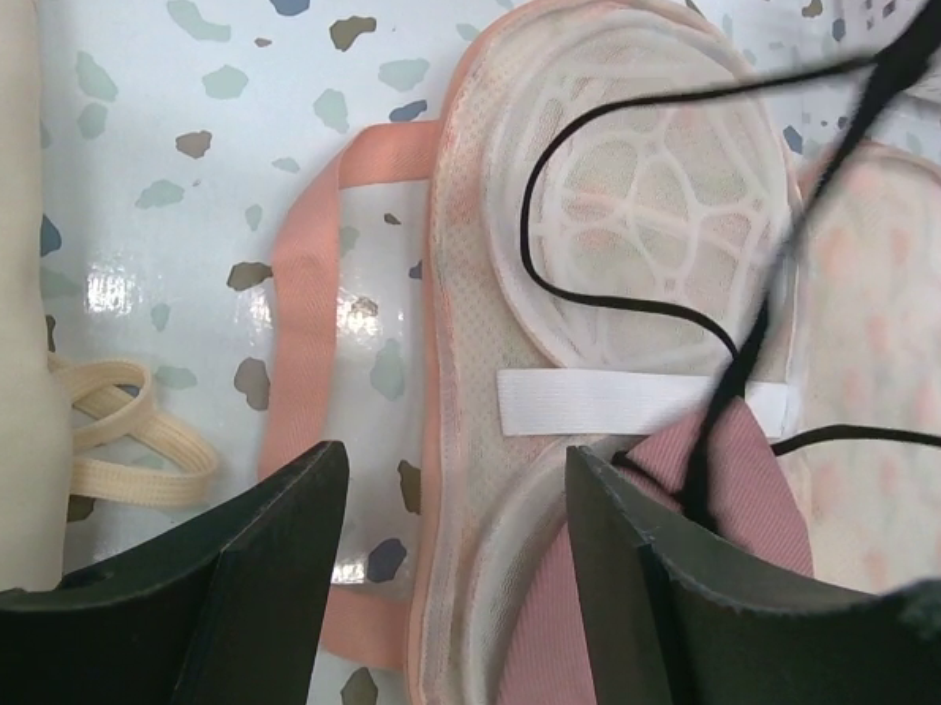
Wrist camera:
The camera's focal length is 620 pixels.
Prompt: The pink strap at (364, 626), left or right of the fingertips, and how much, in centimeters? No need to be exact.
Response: left: 3 cm

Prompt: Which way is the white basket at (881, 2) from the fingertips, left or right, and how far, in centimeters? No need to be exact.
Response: right: 21 cm

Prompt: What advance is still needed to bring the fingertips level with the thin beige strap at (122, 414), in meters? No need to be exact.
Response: 0.02 m

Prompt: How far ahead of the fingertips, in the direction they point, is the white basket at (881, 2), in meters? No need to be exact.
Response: 0.26 m

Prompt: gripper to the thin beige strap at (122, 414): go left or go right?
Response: left

